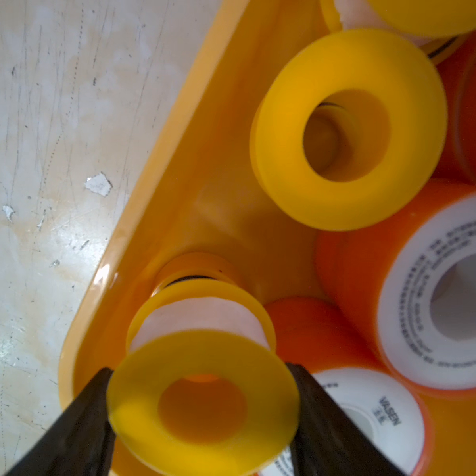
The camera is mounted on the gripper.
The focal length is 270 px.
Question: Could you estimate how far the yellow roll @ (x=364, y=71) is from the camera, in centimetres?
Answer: 8.5 centimetres.

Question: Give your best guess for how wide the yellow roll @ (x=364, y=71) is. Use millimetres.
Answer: 59 millimetres.

